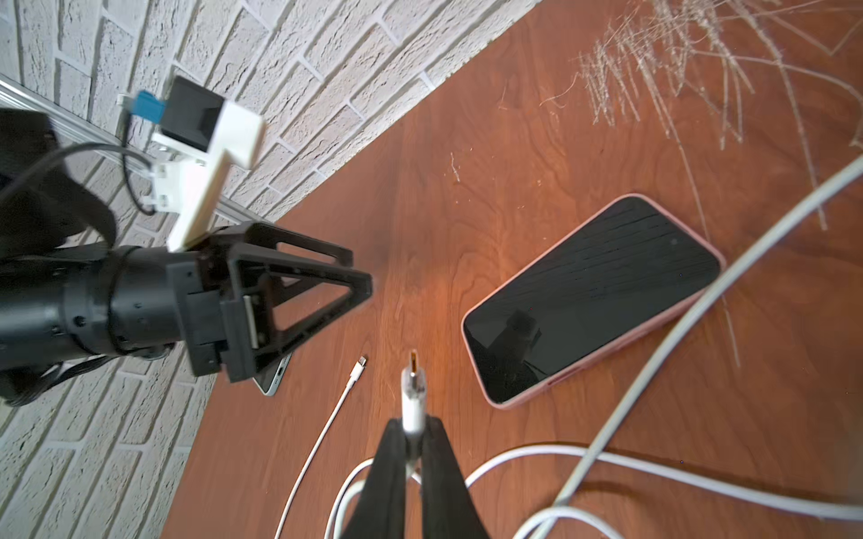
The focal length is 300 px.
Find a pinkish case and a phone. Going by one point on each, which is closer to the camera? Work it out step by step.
Pinkish case: pixel (681, 306), depth ~ 16.3 cm
Phone: pixel (630, 268), depth ~ 18.7 cm
Depths: 16.3 < 18.7
Closer: pinkish case
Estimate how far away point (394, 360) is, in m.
0.299
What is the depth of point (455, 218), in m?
0.323
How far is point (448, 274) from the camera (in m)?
0.298
